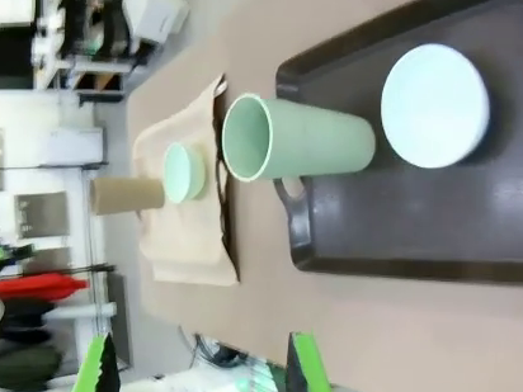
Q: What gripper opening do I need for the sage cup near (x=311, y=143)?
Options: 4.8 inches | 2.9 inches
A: 2.9 inches
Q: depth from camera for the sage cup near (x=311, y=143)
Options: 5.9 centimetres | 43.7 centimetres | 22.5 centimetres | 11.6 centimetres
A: 43.7 centimetres
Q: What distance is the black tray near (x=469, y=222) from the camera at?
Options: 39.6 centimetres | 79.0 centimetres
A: 39.6 centimetres
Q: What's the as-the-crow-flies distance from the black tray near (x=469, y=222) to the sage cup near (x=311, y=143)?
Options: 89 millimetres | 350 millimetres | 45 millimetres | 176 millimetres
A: 176 millimetres
